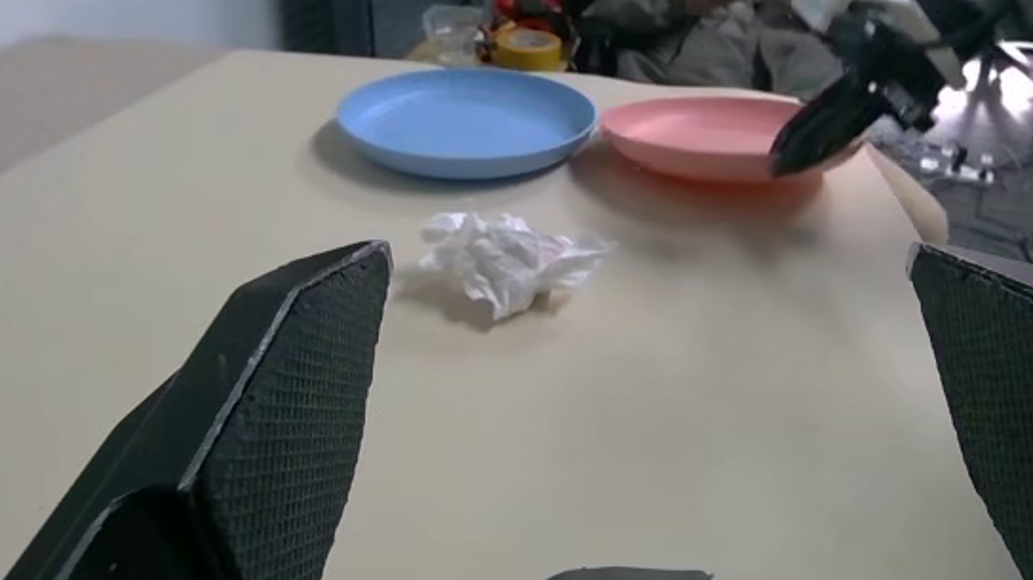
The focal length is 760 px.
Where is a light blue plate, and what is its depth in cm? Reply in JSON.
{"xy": [533, 130], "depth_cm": 57.1}
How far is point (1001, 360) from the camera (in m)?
0.082
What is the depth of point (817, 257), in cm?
42.6
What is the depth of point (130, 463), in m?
0.057
